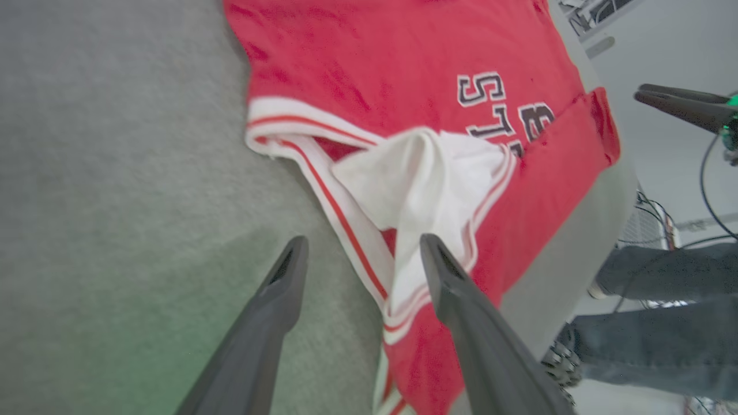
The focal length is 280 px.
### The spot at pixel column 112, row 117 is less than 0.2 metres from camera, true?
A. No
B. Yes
B. Yes

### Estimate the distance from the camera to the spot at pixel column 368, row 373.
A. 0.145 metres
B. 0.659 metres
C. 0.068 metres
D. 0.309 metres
A. 0.145 metres

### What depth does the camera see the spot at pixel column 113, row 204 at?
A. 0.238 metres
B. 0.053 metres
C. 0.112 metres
C. 0.112 metres

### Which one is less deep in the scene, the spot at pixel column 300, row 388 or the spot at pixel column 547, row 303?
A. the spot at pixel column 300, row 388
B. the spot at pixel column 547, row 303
A. the spot at pixel column 300, row 388

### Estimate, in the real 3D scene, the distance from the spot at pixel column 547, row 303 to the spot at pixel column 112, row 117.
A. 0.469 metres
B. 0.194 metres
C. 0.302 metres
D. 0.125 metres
C. 0.302 metres

